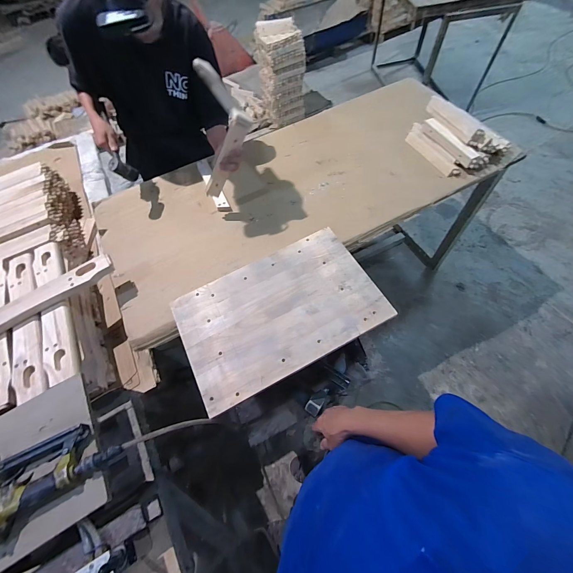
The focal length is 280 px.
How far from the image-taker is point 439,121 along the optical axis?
103.9cm

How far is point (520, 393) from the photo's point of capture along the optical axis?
4.402ft

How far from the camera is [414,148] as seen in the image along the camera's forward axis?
1108mm

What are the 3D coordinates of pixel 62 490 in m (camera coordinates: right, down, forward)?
(-0.406, 0.372, 0.505)

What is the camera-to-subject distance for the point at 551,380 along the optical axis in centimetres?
137.9

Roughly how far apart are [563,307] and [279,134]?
178.7 cm

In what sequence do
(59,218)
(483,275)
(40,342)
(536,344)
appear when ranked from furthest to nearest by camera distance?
1. (483,275)
2. (536,344)
3. (59,218)
4. (40,342)

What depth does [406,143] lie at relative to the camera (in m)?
1.082

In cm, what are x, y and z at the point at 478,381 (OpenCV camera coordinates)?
(96.5, 47.9, 139.5)

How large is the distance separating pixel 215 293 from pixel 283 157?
0.646 metres

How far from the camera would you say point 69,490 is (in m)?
0.510

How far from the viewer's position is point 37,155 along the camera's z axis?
1.430 m

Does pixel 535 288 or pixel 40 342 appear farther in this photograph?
pixel 535 288

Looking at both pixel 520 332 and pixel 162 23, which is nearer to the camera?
pixel 162 23

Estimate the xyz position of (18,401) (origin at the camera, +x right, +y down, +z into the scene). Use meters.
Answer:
(-0.629, 0.271, 0.653)

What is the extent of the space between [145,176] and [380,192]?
97.9cm

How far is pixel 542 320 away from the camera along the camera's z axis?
1520mm

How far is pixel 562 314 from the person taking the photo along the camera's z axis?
1523mm

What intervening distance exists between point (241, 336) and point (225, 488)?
34.72 inches

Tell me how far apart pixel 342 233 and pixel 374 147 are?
1.435ft

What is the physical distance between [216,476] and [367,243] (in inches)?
59.95

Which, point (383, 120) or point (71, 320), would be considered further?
point (383, 120)

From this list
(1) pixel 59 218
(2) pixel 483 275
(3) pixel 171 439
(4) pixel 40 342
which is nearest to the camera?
(4) pixel 40 342
